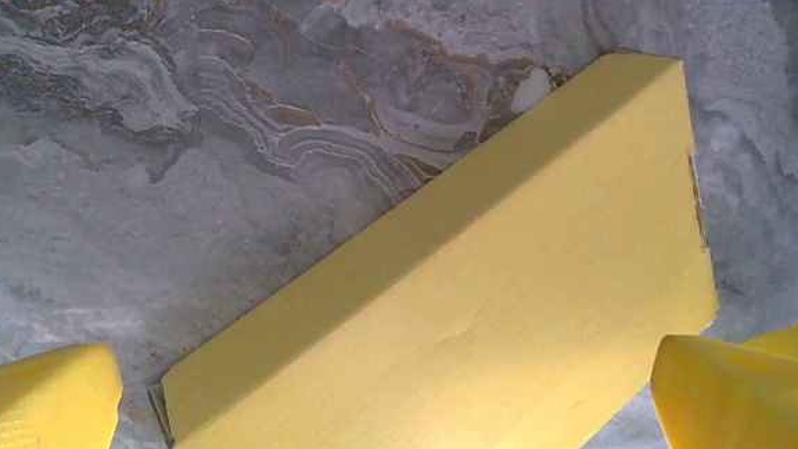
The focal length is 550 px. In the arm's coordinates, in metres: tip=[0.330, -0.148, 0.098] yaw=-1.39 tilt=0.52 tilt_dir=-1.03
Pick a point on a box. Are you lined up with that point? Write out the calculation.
Box: pixel (478, 304)
Where the gripper would land: (251, 217)
Error right in the picture ≈ 0.062 m
Error up in the picture ≈ -0.031 m
Picture right, in the arm's axes = (cos(yaw), sin(yaw)) = (cos(-1.39), sin(-1.39)) = (0.180, -0.984)
Picture up, in the arm's axes = (-sin(yaw), cos(yaw)) = (0.984, 0.180)
Move = error right · picture right + error up · picture up = 0.062 · (0.180, -0.984) + (-0.031) · (0.984, 0.180) = (-0.019, -0.067) m
Goal = tip + move = (0.330, -0.148) + (-0.019, -0.067) = (0.311, -0.215) m
Length of the move = √((-0.019)² + (-0.067)²) = 0.070 m
Lined up (within 0.02 m)? 0.070 ≥ 0.02, so no
